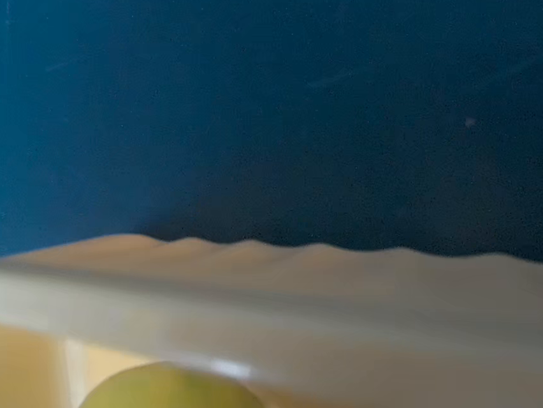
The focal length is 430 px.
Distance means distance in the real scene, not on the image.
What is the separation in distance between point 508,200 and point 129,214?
8.8 centimetres

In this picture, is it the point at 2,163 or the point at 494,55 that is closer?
the point at 494,55

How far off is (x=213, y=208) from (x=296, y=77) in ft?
0.111

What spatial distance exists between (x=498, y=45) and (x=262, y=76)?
0.044 meters

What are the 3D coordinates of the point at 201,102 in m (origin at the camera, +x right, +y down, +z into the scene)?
(-0.017, -0.022, 0.103)

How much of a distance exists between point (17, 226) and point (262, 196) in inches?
3.49

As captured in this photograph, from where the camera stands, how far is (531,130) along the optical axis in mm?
80

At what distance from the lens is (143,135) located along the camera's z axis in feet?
0.361

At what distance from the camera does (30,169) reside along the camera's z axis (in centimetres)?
12.7

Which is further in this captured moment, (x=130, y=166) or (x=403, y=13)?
(x=130, y=166)

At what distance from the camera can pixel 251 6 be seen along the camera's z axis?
0.096m

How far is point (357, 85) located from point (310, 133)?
1.3 cm

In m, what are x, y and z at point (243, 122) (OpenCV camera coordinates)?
(-0.007, -0.017, 0.099)

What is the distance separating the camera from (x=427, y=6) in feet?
0.276

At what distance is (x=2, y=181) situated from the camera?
13.3cm

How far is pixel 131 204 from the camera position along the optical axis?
114 mm

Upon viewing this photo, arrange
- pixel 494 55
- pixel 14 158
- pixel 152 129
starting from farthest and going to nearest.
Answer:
1. pixel 14 158
2. pixel 152 129
3. pixel 494 55

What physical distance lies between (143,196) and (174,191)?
0.010 meters

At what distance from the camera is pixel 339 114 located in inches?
3.60

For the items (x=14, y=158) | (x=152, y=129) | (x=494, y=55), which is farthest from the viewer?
(x=14, y=158)

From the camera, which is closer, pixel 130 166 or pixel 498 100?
pixel 498 100

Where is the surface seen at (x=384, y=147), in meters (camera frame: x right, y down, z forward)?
(0.022, -0.010, 0.089)

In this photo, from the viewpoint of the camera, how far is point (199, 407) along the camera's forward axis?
0.077 m
